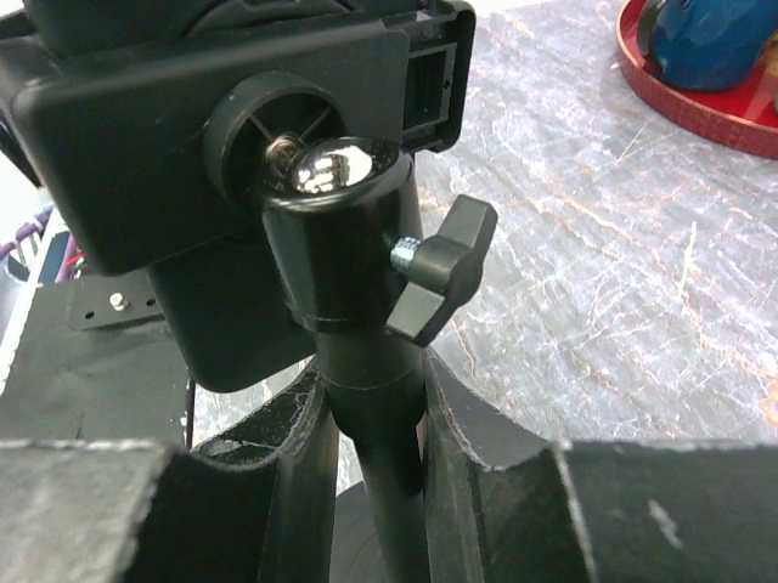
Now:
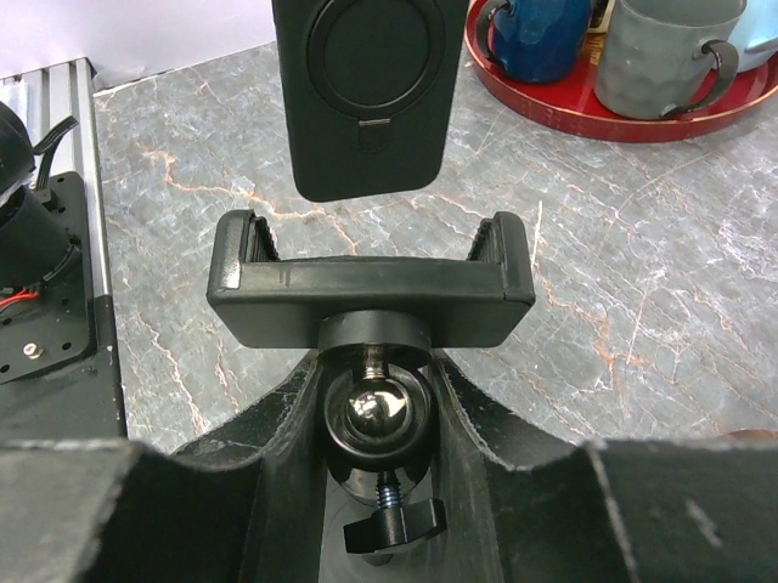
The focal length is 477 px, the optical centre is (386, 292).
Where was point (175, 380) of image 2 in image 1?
hidden
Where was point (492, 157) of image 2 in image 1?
[637, 166]
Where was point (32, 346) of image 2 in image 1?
[118, 297]
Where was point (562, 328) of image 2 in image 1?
[715, 376]
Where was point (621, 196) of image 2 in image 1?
out of view
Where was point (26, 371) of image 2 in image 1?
[107, 321]
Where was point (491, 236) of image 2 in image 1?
moved
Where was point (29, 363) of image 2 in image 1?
[113, 314]
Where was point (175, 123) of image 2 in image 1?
hidden
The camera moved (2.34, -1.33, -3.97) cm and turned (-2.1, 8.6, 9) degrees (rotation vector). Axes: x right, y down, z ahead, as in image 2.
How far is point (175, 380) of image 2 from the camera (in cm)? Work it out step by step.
In image 1: hidden, so can't triangulate
Depth by eye ~ 31.2 cm
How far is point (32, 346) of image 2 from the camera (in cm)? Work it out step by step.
In image 1: (118, 297)
Lens distortion: small
Corrected for the turn = (118, 297) rotated by (2.1, -8.6, -9) degrees = (18, 331)
Parallax in y = 331 - 346 = -15 px
Pixels from centre = 331 - 292 = 39 px
Depth = (focal length * move down - pixels from centre * move ahead) / parallax = (477 * (-1.33) - 39 * (-3.97)) / (-15) = (-634.41 - (-154.83)) / (-15) = -479.58 / (-15) = 32.0 cm
